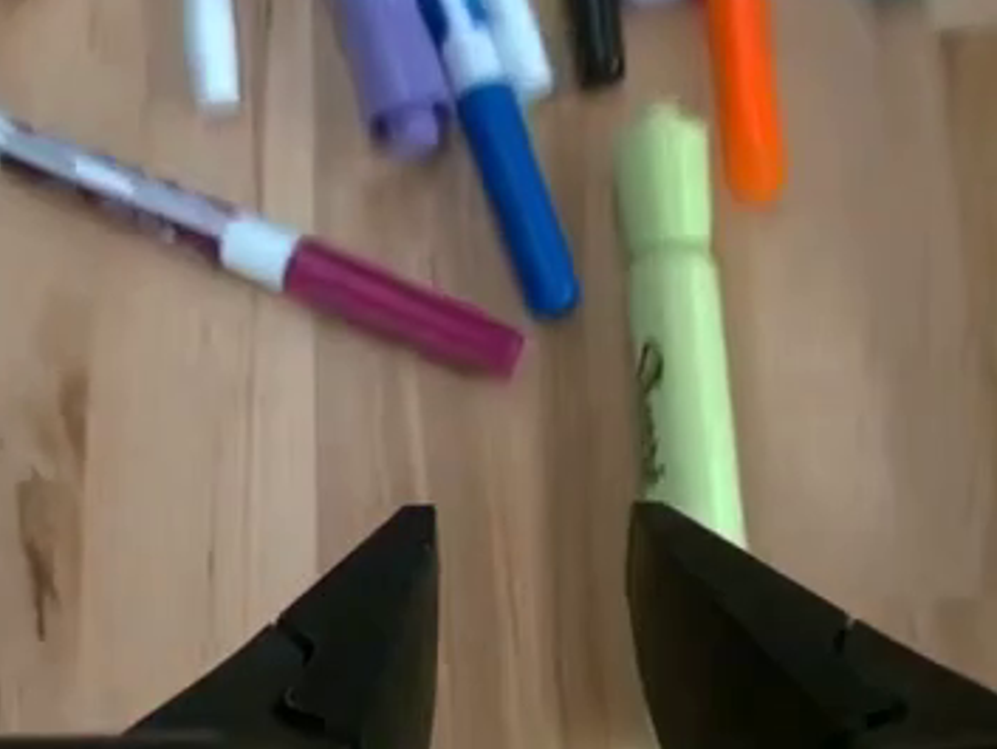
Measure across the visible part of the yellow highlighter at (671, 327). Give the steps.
Actual span ≈ 1.7 cm
Opposite edges: (630, 331), (723, 323)
Span in the image = √((723 - 630)² + (331 - 323)²) = 93 px
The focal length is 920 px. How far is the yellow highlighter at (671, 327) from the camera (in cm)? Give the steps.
Distance from the camera = focal length · actual span / span in the image = 920 · 1.7 / 93 = 16.8 cm
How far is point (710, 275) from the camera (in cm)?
17.0
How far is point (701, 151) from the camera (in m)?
0.173
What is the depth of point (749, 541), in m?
0.175
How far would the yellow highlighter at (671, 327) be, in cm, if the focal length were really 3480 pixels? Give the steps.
Distance from the camera = focal length · actual span / span in the image = 3480 · 1.7 / 93 = 63.6 cm
